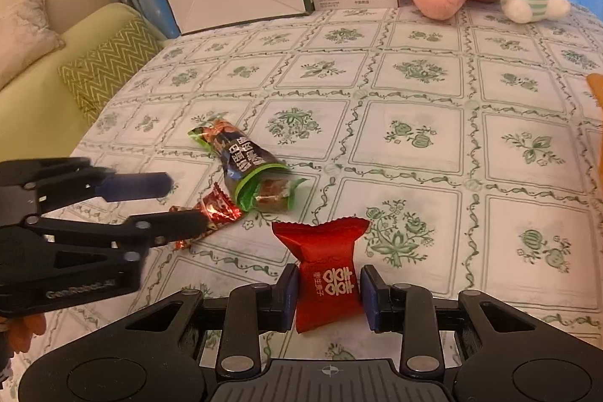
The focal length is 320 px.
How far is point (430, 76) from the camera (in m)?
0.27
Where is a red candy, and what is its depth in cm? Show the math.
Pixel: (329, 296)
Edge pixels: (320, 224), (343, 318)
Size in the image = sqrt((343 - 320)^2 + (318 - 224)^2) = 97 px
Real size ≈ 4.2 cm
Distance from the camera = focal length * real size / size in the image = 320 * 4.2 / 97 = 13.9 cm
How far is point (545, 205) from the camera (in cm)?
17.6
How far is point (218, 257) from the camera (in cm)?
20.3
